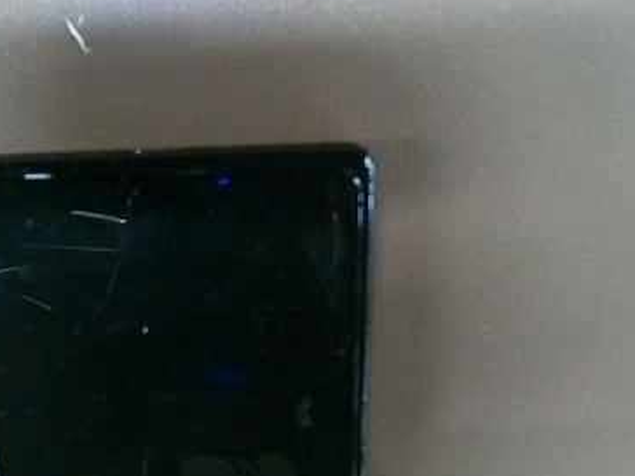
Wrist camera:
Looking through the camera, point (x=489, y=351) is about 5.1 in away.
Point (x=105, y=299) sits 4.3 in from the camera.
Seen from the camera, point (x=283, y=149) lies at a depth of 4.4 in.
